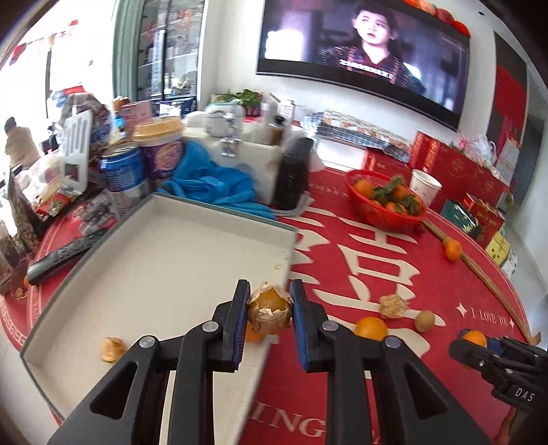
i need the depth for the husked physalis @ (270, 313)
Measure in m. 0.096 meters.
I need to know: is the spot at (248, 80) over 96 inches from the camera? Nope.
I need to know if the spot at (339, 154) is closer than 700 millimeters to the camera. Nope.
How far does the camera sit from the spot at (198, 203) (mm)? 258 millimeters.
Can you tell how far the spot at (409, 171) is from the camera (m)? 1.149 meters.
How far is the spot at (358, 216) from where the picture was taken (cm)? 34.2 centimeters.
